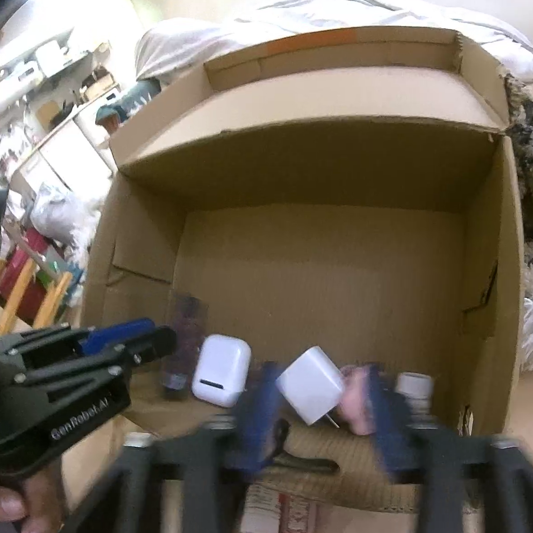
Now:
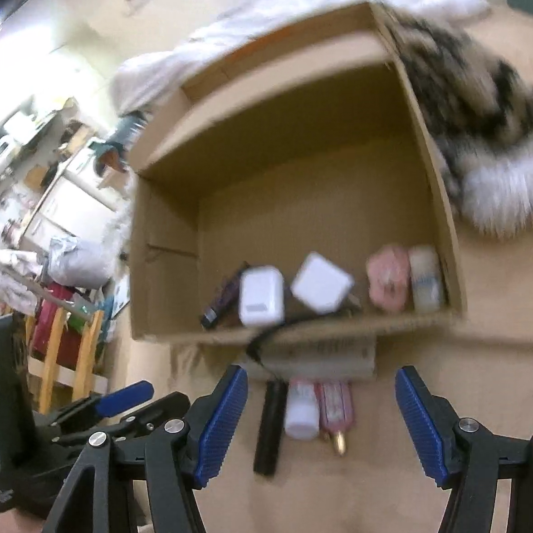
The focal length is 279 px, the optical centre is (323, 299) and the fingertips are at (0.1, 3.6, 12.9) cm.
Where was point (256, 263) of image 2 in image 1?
[229, 325]
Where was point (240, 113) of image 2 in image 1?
[262, 128]
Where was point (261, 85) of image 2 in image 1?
[298, 98]
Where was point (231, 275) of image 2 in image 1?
[202, 324]
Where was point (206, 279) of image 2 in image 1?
[173, 315]
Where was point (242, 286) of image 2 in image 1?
[203, 351]
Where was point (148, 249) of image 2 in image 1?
[112, 269]
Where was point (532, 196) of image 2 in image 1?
out of view
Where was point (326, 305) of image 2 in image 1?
[308, 410]
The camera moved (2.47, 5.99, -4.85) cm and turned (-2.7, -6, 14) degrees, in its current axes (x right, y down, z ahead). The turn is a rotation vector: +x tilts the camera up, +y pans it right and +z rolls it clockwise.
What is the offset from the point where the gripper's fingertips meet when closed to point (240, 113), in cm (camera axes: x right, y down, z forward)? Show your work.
Match in image 1: (262, 128)
Lens distortion: too large to triangulate
Estimated depth ≈ 18.4 cm
Right of the camera ≈ -6.8 cm
Down from the camera ≈ -15.3 cm
Offset = (right, down, depth) - fingertips = (-6.8, -15.3, 18.4) - (0.1, 3.6, 12.9) = (-6.9, -18.9, 5.5) cm
If I closed now, would that point be between the fingertips? no
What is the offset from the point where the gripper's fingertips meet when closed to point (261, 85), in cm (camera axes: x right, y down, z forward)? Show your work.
Match in image 1: (298, 98)
Lens distortion: too large to triangulate
Estimated depth ≈ 19.3 cm
Right of the camera ≈ -5.6 cm
Down from the camera ≈ -19.4 cm
Offset = (right, down, depth) - fingertips = (-5.6, -19.4, 19.3) - (0.1, 3.6, 12.9) = (-5.7, -23.0, 6.4) cm
If I closed now, would that point be between the fingertips? no
